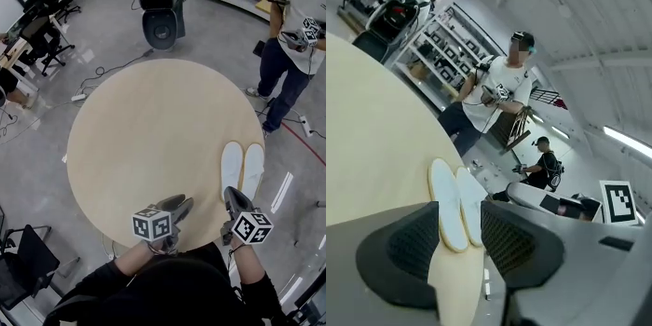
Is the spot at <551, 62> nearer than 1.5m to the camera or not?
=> Nope
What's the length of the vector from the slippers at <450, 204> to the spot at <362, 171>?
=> 0.24m
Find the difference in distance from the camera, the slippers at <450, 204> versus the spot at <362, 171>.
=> 0.18m
